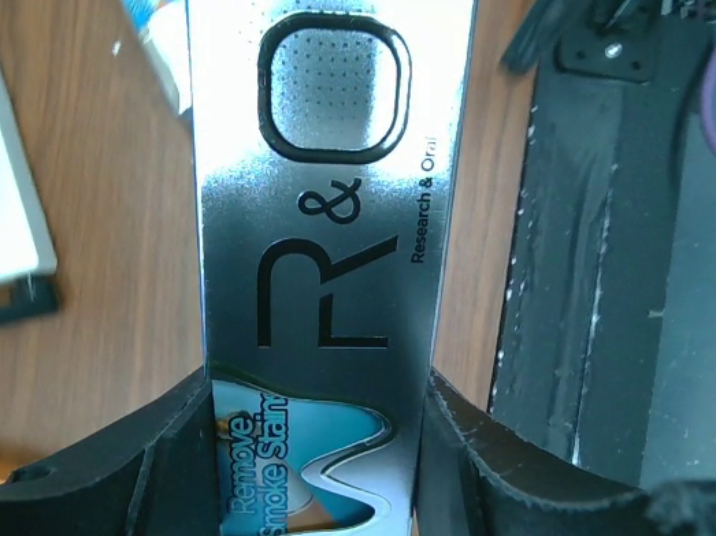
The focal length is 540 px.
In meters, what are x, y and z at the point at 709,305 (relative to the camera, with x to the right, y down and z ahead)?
(0.246, 0.026, 0.372)

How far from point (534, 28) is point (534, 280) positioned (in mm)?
292

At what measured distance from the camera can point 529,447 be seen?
0.084 m

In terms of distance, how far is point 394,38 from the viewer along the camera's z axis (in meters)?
0.089

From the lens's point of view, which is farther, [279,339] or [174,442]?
[279,339]

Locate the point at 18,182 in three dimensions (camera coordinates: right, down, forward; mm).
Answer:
(-208, -52, 321)

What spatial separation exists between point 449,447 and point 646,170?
356mm

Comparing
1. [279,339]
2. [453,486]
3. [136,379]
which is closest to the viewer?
[453,486]

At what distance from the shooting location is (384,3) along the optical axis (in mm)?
87

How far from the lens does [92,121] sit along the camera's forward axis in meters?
0.350

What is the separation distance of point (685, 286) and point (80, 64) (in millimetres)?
438

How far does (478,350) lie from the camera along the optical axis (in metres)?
0.365

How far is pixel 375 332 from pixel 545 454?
0.040 m

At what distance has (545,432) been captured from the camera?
36.2 centimetres

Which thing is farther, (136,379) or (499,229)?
(499,229)

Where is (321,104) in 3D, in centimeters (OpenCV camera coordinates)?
(-0.6, -2.8, 9.1)

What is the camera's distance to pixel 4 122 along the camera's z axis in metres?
0.327

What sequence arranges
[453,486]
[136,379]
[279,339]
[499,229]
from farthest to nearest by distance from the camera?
[499,229], [136,379], [279,339], [453,486]

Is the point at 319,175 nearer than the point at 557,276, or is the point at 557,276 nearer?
the point at 319,175

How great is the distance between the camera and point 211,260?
3.92 inches

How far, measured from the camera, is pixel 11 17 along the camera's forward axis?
1.142 feet

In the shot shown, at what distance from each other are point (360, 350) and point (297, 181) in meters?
0.037

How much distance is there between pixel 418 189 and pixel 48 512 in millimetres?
73
